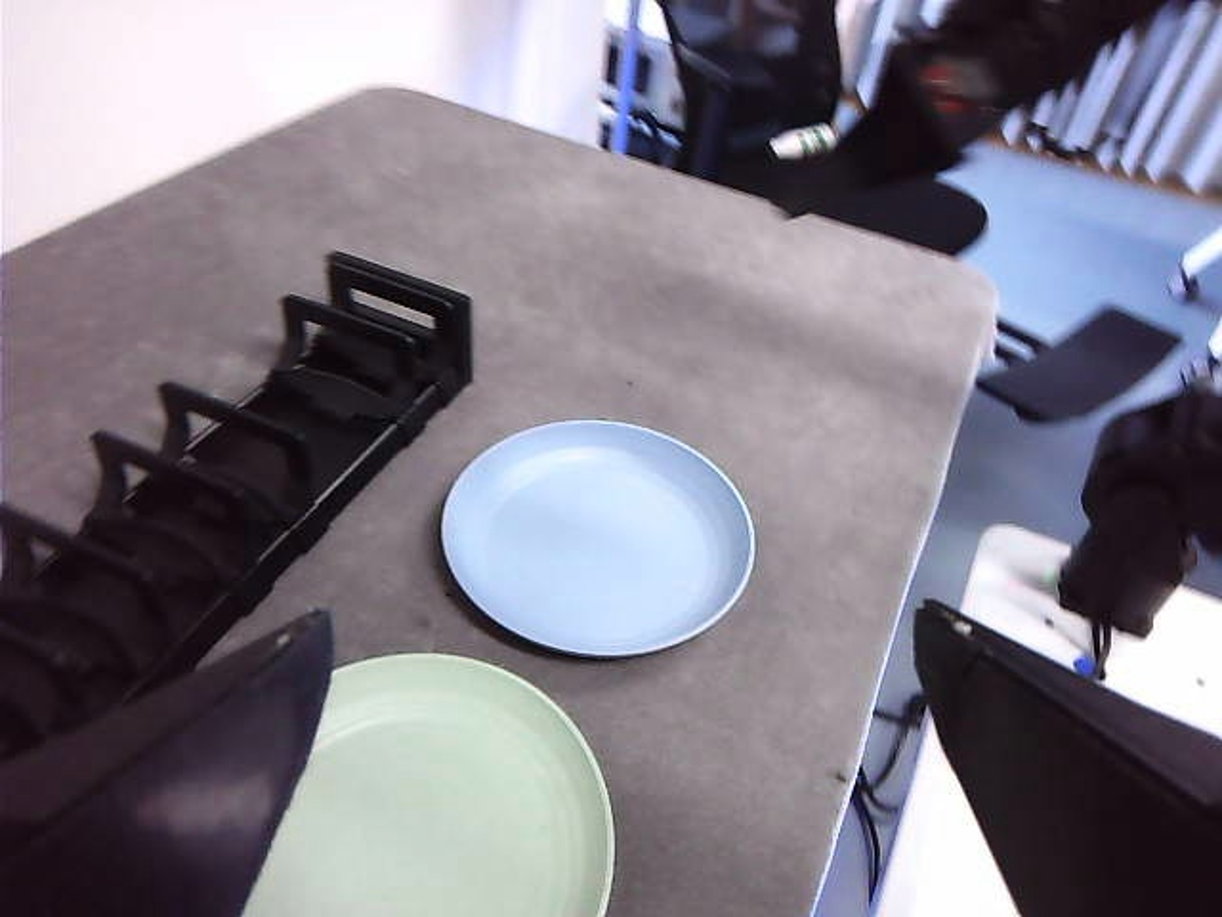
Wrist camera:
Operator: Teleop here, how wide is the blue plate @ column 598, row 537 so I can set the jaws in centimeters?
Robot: 20.2
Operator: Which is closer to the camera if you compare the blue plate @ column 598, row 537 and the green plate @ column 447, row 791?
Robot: green plate
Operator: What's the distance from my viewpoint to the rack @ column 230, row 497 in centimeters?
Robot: 47.5
